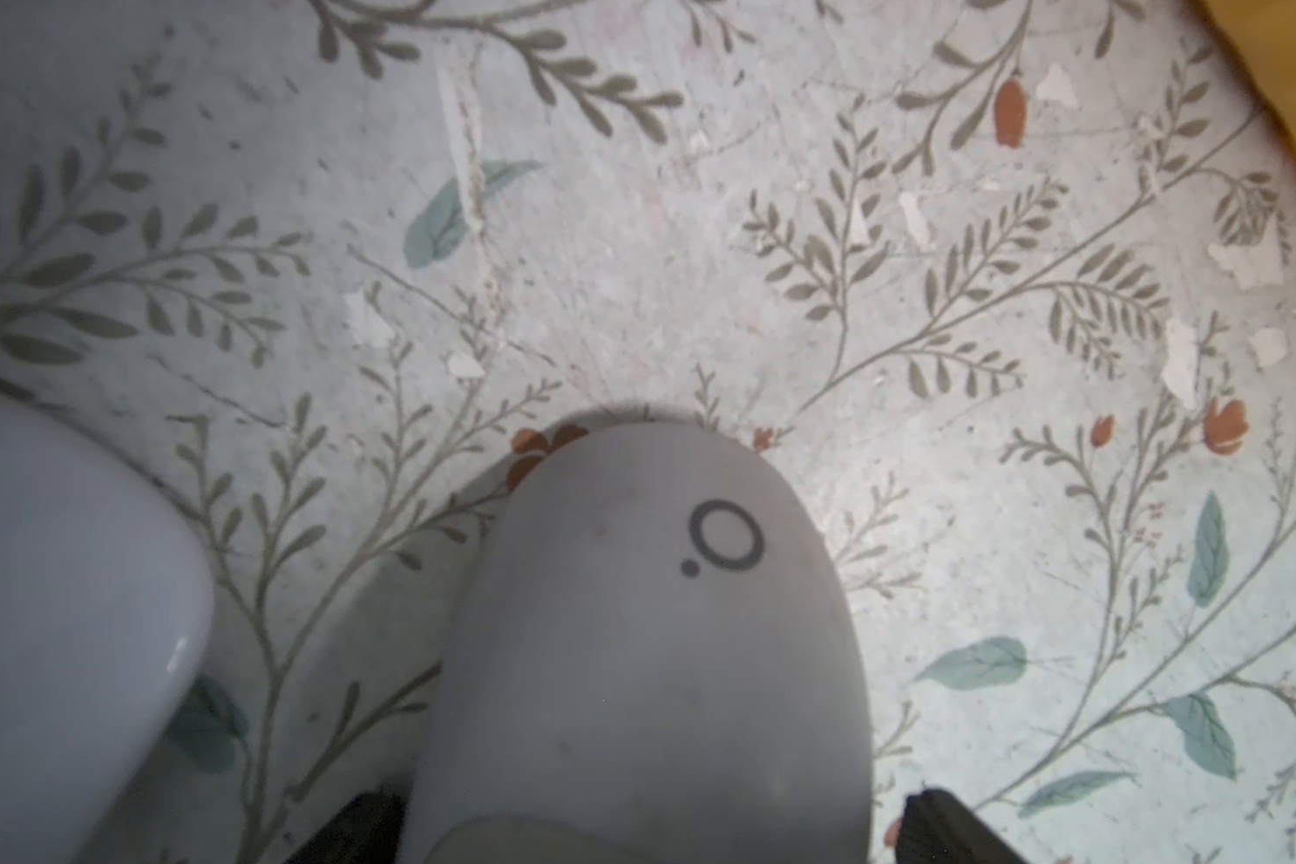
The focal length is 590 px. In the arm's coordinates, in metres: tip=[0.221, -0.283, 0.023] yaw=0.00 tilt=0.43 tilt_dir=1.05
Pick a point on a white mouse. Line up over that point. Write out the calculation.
White mouse: pixel (630, 861)
Spot straight below the gripper: (644, 818)
Gap right in the picture ≈ -0.009 m
Gap up in the picture ≈ 0.015 m, after correcting for the viewing angle (in raw pixels, the point is below the landing spot)
Picture right, in the arm's axes = (cos(yaw), sin(yaw)) = (cos(0.00), sin(0.00)) = (1.000, 0.000)
Picture up, in the arm's axes = (-sin(yaw), cos(yaw)) = (0.000, 1.000)
Move = gap right · picture right + gap up · picture up = -0.009 · (1.000, 0.000) + 0.015 · (0.000, 1.000) = (-0.009, 0.015) m
Goal = tip + move = (0.221, -0.283) + (-0.009, 0.015) = (0.212, -0.268) m
Distance to move = √((-0.009)² + 0.015²) = 0.017 m
Lined up before the move (within 0.02 m)? 0.017 < 0.02, so yes
